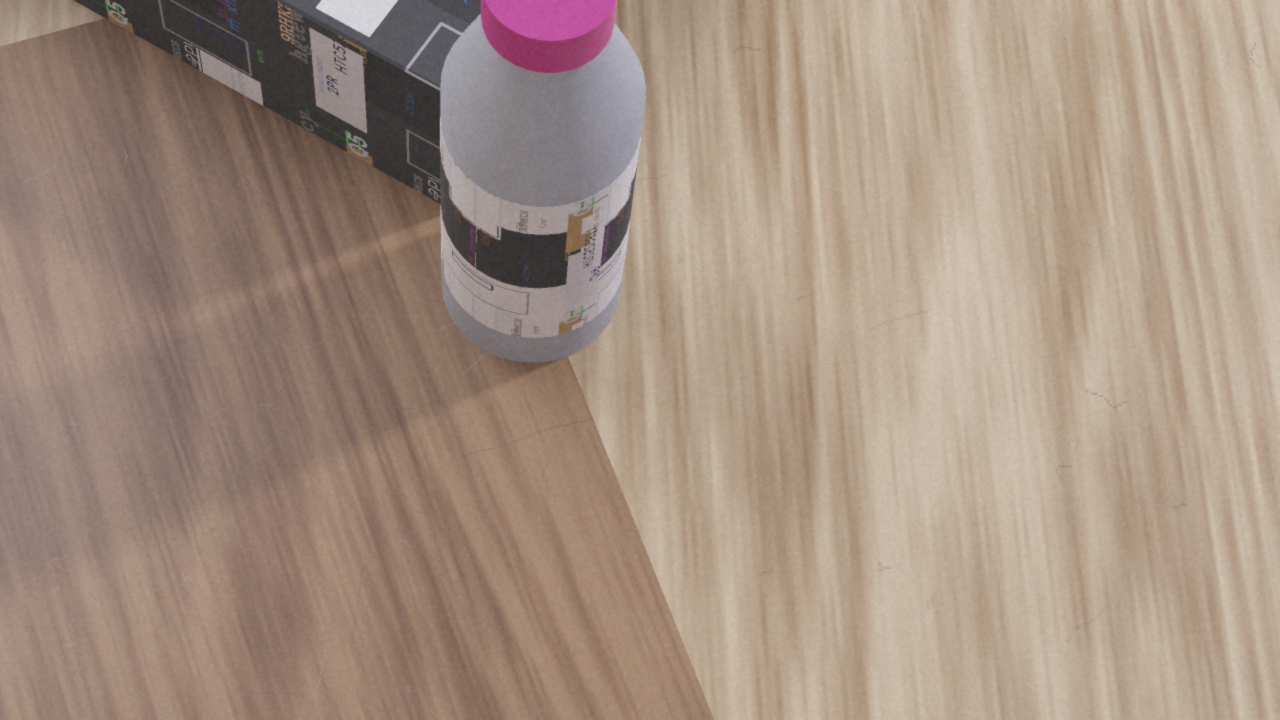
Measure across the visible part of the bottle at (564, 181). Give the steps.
Physical size ≈ 4.7 cm
Endpoints: (440, 181), (634, 181)
Size in the image = 634 - 440 = 194 px
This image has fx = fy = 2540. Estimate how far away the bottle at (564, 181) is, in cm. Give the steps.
Depth = focal length × physical size / size in the image = 2540 × 4.7 / 194 = 61.5 cm
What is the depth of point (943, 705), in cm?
64.0
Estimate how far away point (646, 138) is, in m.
0.71
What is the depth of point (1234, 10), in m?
0.74
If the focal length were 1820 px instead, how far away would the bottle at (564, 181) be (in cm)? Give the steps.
Depth = focal length × physical size / size in the image = 1820 × 4.7 / 194 = 44.1 cm
